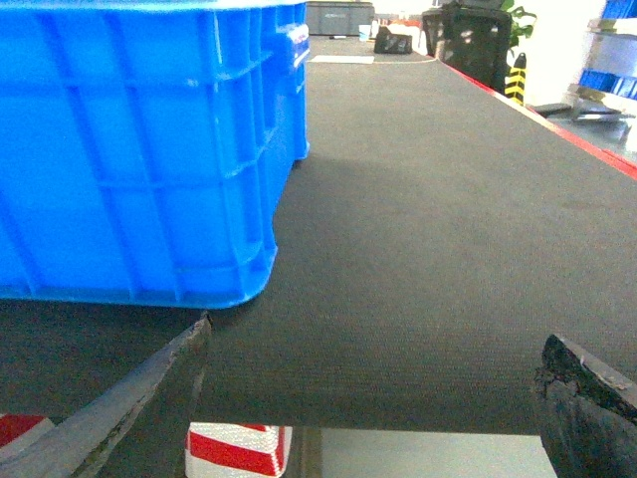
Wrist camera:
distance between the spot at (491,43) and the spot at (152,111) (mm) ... 1654
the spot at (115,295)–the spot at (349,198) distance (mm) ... 233
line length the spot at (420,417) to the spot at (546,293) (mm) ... 132
